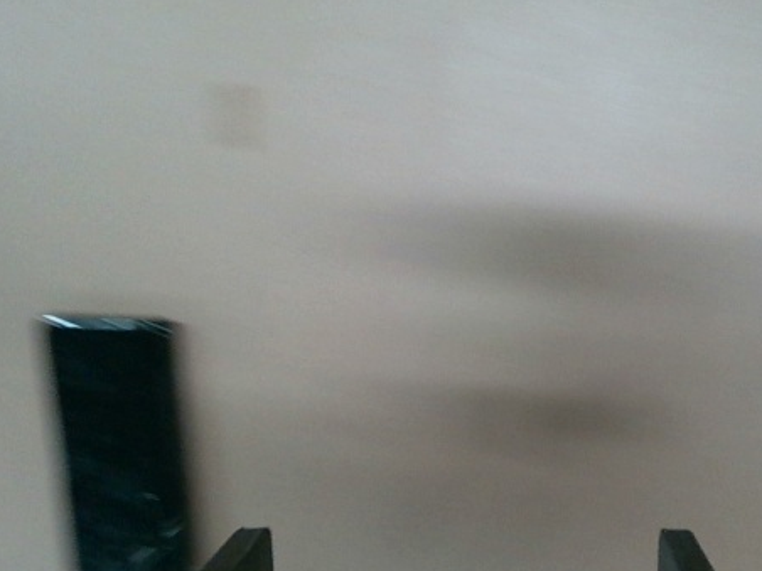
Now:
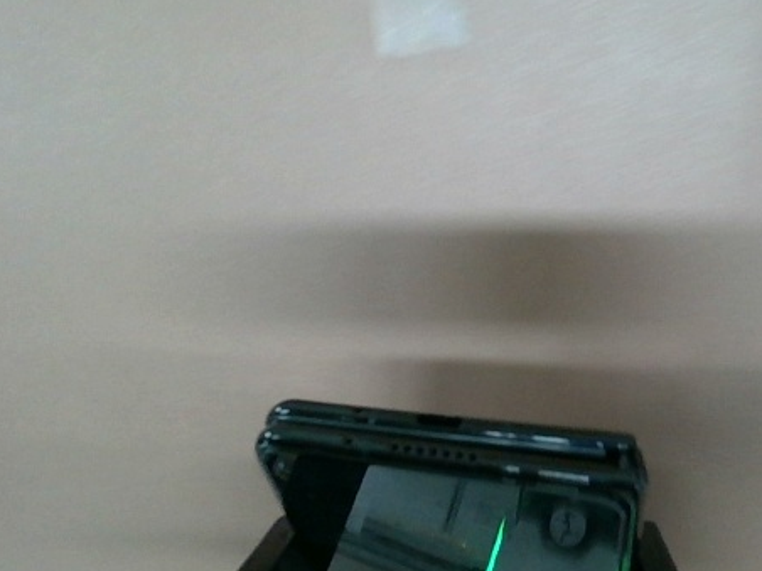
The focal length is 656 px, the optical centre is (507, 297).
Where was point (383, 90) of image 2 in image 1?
[204, 160]
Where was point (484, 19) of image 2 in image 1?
[259, 129]
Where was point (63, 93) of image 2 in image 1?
[29, 138]
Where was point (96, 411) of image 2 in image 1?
[36, 321]
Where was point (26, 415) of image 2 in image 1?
out of view
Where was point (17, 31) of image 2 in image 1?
[6, 101]
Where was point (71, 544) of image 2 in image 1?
[15, 399]
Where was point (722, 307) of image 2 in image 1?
[386, 304]
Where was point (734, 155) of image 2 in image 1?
[392, 220]
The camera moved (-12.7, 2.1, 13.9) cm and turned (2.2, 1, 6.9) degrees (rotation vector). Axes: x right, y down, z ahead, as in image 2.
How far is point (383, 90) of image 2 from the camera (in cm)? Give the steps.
Match in image 1: (204, 160)
Lens distortion: small
Without the rotation = (204, 160) rotated by (-2.2, -1, -6.9) degrees = (179, 223)
Parallax in x = 179 - 383 = -204 px
Pixels from centre = 179 - 507 = -328 px
Depth = (focal length × move right - pixels from centre × move ahead) / parallax = (656 × (-12.7) - (-328) × 13.9) / (-204) = (-8331.2 - (-4559.2)) / (-204) = -3772 / (-204) = 18.5 cm
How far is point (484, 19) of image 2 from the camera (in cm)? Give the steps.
Match in image 1: (259, 129)
Lens distortion: small
Without the rotation = (259, 129) rotated by (-2.2, -1, -6.9) degrees = (231, 186)
Parallax in x = 231 - 484 = -253 px
Pixels from centre = 231 - 507 = -276 px
Depth = (focal length × move right - pixels from centre × move ahead) / parallax = (656 × (-12.7) - (-276) × 13.9) / (-253) = (-8331.2 - (-3836.4)) / (-253) = -4494.8 / (-253) = 17.8 cm
